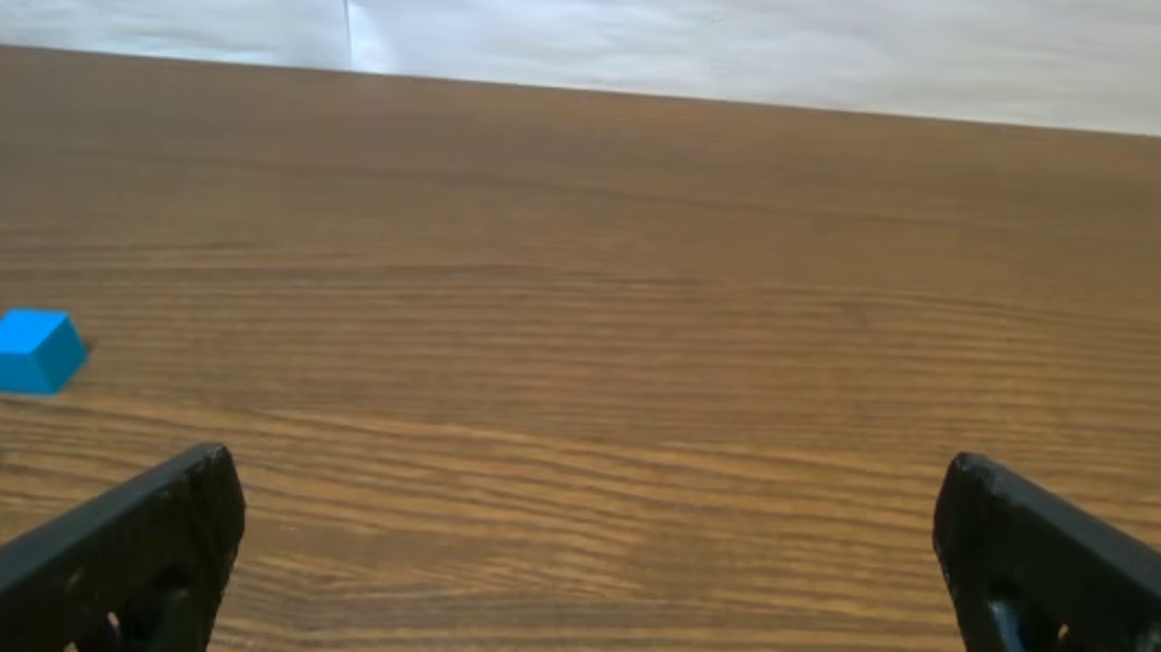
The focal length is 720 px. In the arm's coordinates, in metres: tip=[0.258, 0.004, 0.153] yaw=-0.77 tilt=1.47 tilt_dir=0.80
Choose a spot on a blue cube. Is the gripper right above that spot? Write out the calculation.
Blue cube: pixel (31, 347)
Spot straight below the gripper: below the picture
Gap right in the picture ≈ -0.236 m
Gap up in the picture ≈ 0.163 m
Picture right, in the arm's axes = (cos(yaw), sin(yaw)) = (cos(-0.77), sin(-0.77)) = (0.718, -0.696)
Picture up, in the arm's axes = (-sin(yaw), cos(yaw)) = (0.696, 0.718)
Move = gap right * picture right + gap up * picture up = -0.236 * (0.718, -0.696) + 0.163 * (0.696, 0.718) = (-0.056, 0.281) m
Goal = tip + move = (0.258, 0.004) + (-0.056, 0.281) = (0.202, 0.285) m
Distance to move = sqrt((-0.056)^2 + 0.281^2) = 0.287 m
Lined up (within 0.02 m)? 0.287 >= 0.02, so no
